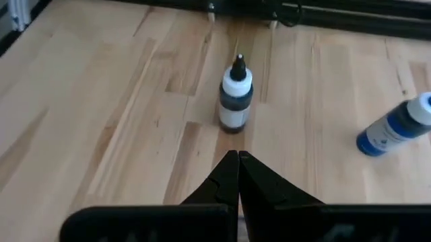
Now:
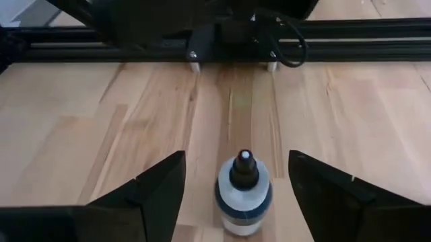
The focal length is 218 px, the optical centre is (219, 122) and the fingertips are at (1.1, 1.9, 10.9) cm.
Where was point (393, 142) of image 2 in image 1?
[349, 91]
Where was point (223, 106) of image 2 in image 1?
[229, 50]
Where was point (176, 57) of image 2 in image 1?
[196, 6]
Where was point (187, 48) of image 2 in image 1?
[207, 0]
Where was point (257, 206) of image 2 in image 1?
[244, 94]
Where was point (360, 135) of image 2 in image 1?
[327, 83]
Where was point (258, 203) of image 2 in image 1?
[245, 92]
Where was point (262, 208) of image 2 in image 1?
[247, 98]
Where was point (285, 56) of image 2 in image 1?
[284, 17]
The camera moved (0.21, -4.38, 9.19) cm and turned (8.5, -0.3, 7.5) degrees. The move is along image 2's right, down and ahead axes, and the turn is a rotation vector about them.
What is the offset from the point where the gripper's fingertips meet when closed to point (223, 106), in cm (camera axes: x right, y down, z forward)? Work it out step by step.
In image 1: (229, 50)
Lens distortion: small
Corrected for the turn = (229, 50) rotated by (-8.5, 0.3, -7.5) degrees = (223, 84)
Disparity in y = 84 - 106 = -22 px
Pixels from centre = 84 - 122 = -38 px
Depth = (focal length * move down - pixels from centre * move ahead) / disparity = (218 * (-4.38) - (-38) * 9.19) / (-22) = (-954.84 - (-349.22)) / (-22) = -605.62 / (-22) = 27.5 cm
Right of the camera = (x - centre x) * depth / focal length = (223 - 219) * 27.5 / 218 = 0.5 cm
Down from the camera = (y - centre y) * depth / focal length = (106 - 122) * 27.5 / 218 = -2.0 cm
From the fingertips = (right, down, depth) - fingertips = (0.5, -2.0, 27.5) - (1.1, 1.9, 10.9) = (-0.6, -3.9, 16.6) cm
Is that point where the fingertips would close? no
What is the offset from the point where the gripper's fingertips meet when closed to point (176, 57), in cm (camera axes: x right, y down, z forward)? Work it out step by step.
In image 1: (196, 6)
Lens distortion: small, but the point shifts too little to triangulate reliably
Depth ≈ 31.7 cm
Right of the camera = (x - centre x) * depth / focal length = (176 - 219) * 31.7 / 218 = -6.3 cm
Down from the camera = (y - centre y) * depth / focal length = (57 - 122) * 31.7 / 218 = -9.5 cm
From the fingertips = (right, down, depth) - fingertips = (-6.3, -9.5, 31.7) - (1.1, 1.9, 10.9) = (-7.4, -11.4, 20.8) cm
Is that point where the fingertips would close? no
